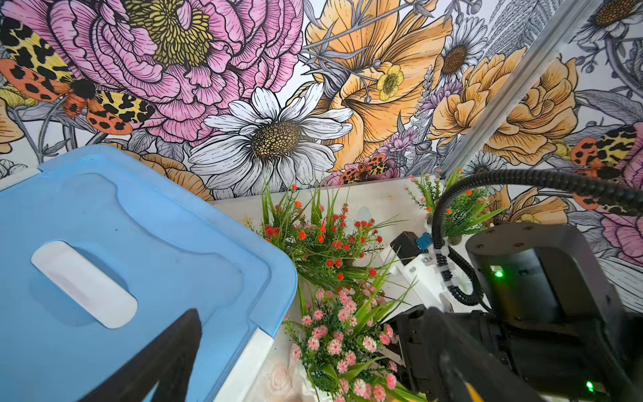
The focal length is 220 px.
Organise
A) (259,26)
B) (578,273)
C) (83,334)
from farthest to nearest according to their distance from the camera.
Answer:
(259,26) → (83,334) → (578,273)

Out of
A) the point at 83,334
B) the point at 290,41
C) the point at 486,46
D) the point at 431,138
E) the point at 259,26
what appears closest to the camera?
the point at 83,334

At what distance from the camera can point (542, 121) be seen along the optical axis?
52.2 cm

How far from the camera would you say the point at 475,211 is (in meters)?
0.413

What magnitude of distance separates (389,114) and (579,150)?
396mm

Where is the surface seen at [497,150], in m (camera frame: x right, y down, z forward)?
(0.500, -0.112, 0.617)

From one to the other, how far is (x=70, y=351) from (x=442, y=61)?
644 millimetres

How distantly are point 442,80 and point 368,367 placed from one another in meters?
0.531

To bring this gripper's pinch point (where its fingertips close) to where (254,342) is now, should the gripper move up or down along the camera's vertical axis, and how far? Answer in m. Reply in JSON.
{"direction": "down", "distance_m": 0.068}

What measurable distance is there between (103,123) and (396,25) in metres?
0.496

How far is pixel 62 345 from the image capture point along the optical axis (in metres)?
0.170

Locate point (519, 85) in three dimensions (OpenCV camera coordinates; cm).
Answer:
(49.1, -24.3, 53.9)

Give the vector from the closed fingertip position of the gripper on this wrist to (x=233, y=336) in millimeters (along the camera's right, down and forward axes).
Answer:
(-69, 63, 98)

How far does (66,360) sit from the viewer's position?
0.165 metres

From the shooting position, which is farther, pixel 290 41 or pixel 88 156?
pixel 290 41

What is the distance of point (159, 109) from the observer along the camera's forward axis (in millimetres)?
361

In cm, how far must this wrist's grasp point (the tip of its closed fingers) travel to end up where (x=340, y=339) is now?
15.5

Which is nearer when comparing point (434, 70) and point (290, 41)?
point (290, 41)

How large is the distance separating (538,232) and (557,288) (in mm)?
38

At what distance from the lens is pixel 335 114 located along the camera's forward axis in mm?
471

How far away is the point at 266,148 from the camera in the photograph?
475 mm

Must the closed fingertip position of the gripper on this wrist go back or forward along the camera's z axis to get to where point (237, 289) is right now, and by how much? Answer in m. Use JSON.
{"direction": "forward", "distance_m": 0.123}

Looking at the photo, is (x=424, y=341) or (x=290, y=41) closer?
(x=424, y=341)

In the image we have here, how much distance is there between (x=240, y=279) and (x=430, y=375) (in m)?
0.195

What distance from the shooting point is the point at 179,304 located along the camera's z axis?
201 mm

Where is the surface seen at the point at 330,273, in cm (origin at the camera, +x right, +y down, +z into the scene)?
(2.0, 9.5, 28.6)

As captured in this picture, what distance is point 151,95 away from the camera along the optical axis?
0.345 m
